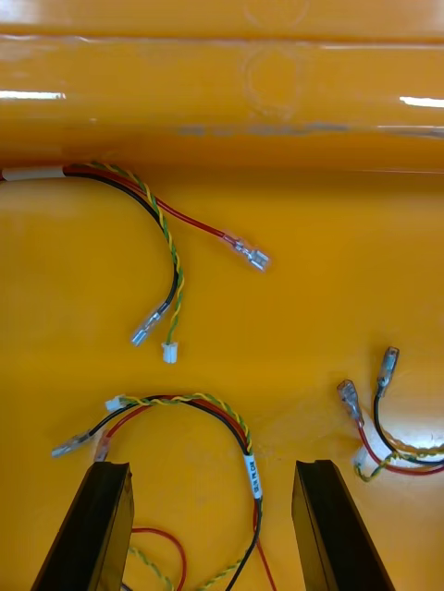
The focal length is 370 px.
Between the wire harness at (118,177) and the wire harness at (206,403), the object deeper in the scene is the wire harness at (206,403).
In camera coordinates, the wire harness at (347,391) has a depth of 0.156 m.
